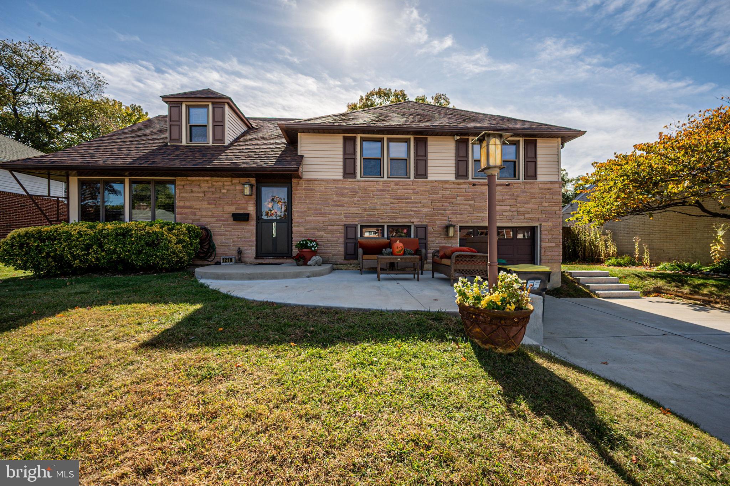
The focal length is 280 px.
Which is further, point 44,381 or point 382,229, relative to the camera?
point 382,229

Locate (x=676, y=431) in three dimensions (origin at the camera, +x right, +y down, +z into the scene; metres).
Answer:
(2.30, 1.39, 2.07)

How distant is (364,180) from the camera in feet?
29.2

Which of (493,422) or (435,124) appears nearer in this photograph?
(493,422)

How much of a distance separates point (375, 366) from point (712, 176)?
10727mm

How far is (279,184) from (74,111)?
66.2 feet

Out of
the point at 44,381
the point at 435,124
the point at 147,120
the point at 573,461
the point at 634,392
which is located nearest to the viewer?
the point at 573,461

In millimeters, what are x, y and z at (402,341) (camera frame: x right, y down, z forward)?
(428, 1116, 3156)

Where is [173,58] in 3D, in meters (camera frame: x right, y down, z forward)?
(-5.17, -4.96, 7.54)

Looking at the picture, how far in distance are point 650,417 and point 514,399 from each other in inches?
41.2

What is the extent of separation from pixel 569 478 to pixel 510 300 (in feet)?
5.14

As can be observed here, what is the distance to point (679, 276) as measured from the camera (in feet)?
27.7

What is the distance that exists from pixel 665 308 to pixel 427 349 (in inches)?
284

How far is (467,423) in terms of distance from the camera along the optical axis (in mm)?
1985

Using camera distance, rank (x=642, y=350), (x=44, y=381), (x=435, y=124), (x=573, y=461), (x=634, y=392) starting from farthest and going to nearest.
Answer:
(x=435, y=124) → (x=642, y=350) → (x=634, y=392) → (x=44, y=381) → (x=573, y=461)

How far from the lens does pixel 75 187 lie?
28.2 ft

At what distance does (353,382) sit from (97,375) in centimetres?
218

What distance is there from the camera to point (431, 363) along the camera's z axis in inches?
107

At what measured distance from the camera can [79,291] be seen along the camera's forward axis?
517 centimetres

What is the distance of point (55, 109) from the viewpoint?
722 inches

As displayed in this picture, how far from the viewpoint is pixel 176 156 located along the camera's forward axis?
854cm

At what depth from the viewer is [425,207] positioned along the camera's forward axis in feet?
29.5

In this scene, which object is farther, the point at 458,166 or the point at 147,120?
the point at 147,120
